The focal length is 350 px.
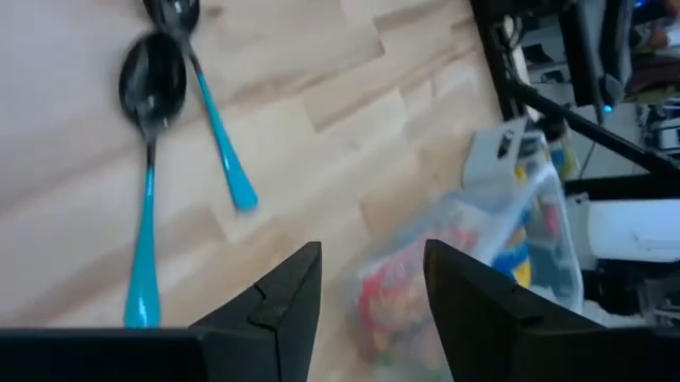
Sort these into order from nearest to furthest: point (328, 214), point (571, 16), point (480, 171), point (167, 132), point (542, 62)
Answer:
point (167, 132), point (328, 214), point (480, 171), point (571, 16), point (542, 62)

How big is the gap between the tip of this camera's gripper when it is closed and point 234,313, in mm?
56

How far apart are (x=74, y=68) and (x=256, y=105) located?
124mm

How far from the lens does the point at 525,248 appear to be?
0.348m

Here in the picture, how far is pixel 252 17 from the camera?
0.296 m

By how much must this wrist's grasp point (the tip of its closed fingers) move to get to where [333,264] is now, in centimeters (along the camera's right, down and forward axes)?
(-2.0, 5.1, 23.2)

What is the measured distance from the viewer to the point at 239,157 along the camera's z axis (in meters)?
0.281

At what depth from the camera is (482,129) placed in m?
0.560

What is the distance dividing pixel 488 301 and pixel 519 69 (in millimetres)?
738

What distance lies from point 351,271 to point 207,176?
0.570 feet

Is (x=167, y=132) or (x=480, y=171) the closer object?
(x=167, y=132)

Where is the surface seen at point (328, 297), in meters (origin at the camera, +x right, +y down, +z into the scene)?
(-0.014, 0.100, 0.333)

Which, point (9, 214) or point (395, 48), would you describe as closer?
point (9, 214)

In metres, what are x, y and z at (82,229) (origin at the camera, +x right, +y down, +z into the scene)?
(-0.161, 0.022, 0.211)

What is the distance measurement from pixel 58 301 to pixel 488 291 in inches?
9.53

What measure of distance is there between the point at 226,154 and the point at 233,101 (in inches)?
1.77

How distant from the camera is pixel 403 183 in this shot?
0.428m

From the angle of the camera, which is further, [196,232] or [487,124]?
[487,124]

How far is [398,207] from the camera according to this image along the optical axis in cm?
42.0

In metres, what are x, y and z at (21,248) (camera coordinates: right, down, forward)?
(-0.182, 0.031, 0.193)

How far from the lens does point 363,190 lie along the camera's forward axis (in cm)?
37.9

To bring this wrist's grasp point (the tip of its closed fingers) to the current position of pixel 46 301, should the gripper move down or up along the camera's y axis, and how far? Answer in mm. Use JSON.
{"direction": "down", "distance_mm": 44}

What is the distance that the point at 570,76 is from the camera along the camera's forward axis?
1.015 m

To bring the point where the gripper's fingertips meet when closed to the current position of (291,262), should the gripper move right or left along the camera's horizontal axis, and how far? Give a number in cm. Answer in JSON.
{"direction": "left", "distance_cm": 2.3}

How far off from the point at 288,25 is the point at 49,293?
276 millimetres

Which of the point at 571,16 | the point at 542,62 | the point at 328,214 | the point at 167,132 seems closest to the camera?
the point at 167,132

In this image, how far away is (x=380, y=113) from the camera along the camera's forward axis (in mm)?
408
